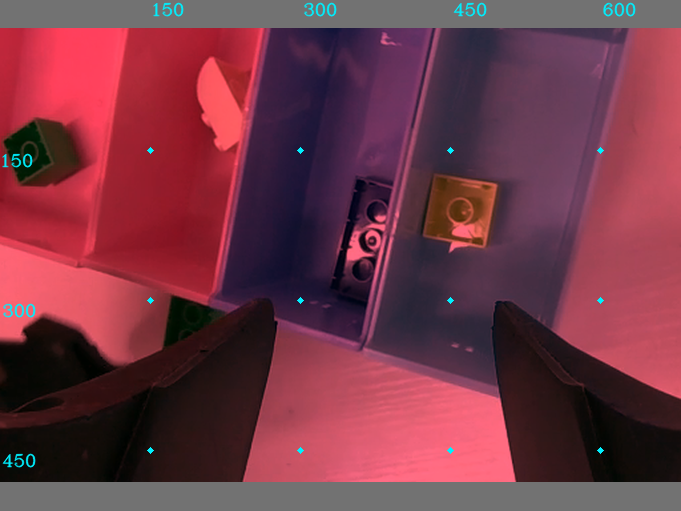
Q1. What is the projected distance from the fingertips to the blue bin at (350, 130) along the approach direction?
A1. approx. 15.5 centimetres

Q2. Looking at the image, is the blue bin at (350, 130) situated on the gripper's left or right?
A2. left

